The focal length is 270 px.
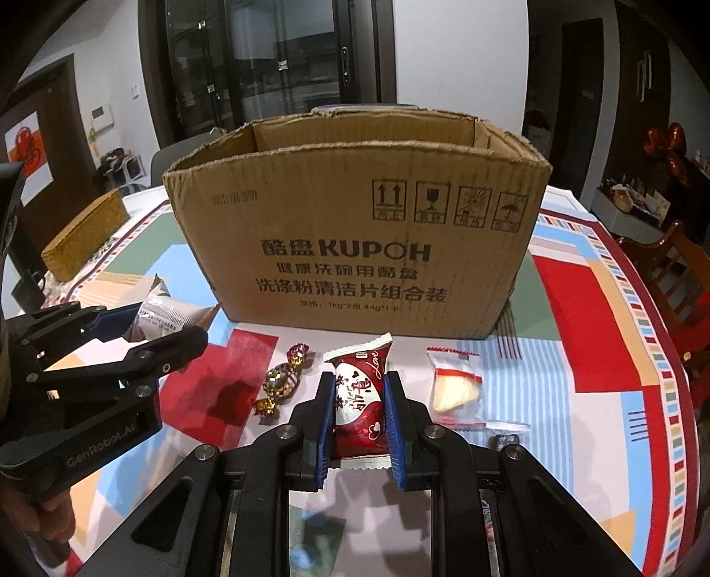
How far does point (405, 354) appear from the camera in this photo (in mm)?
204

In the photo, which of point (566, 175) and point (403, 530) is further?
point (566, 175)

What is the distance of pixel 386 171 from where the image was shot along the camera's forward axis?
0.12 metres

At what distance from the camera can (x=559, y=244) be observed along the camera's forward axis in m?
0.30

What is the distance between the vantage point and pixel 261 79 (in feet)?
3.36

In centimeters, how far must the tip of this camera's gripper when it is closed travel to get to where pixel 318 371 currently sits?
7.6

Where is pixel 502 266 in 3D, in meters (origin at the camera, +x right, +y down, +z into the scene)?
(0.086, -0.023, 0.146)

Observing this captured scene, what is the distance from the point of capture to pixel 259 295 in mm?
197

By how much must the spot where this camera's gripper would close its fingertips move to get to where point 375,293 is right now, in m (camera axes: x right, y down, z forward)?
(0.010, -0.045, 0.050)

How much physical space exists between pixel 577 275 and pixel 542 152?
10.810ft

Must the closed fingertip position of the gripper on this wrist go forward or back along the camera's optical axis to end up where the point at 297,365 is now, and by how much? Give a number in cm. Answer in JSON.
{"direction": "forward", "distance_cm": 6.3}

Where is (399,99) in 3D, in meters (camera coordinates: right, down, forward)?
(0.177, -0.905, 0.945)

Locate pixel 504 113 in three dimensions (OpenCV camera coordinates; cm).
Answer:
(64.5, -84.9, 86.1)

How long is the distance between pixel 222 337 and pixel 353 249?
0.492 ft

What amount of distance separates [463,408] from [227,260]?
7.47 inches

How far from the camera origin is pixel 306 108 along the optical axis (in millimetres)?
1146

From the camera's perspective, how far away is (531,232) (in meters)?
0.13

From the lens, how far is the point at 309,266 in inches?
6.62

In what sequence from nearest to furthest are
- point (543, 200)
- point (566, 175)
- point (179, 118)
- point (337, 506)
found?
point (337, 506) < point (543, 200) < point (179, 118) < point (566, 175)

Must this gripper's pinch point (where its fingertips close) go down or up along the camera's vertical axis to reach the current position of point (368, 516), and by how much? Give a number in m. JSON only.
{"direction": "down", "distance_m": 0.088}

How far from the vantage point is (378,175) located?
0.386 feet

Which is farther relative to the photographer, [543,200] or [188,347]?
[543,200]

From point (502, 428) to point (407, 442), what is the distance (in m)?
0.12

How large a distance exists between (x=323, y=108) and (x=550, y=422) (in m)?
0.94

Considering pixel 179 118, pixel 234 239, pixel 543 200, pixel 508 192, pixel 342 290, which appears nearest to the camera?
pixel 508 192

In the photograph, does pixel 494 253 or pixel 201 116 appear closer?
pixel 494 253

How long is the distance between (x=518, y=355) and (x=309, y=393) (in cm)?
16.8
